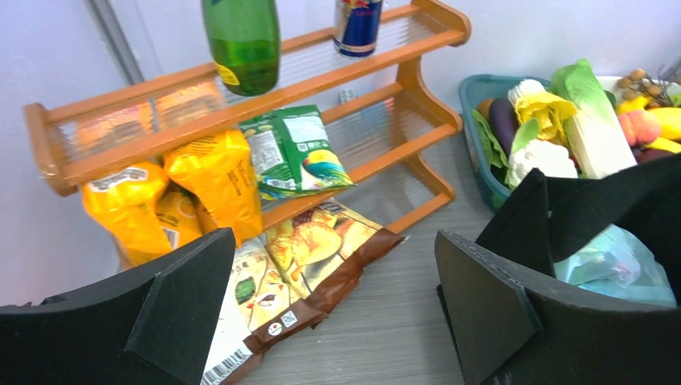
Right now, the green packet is 0.299 metres from the gripper tips.
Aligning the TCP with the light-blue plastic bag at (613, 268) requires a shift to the right.
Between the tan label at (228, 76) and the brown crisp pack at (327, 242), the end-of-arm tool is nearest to the tan label.
